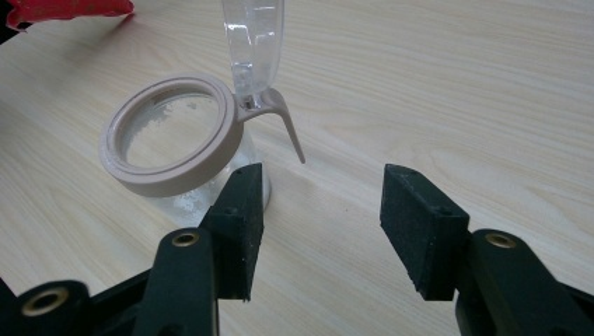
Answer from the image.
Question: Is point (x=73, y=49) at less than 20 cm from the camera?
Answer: No.

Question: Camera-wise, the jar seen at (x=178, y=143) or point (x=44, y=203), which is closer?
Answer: Closer: the jar seen at (x=178, y=143)

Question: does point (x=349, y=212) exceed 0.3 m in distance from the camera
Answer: No.

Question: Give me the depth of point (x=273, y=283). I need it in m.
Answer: Its depth is about 0.203 m.

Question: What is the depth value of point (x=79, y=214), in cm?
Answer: Point (x=79, y=214) sits about 25.6 cm away.

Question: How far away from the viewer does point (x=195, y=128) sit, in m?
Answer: Depth: 0.183 m.

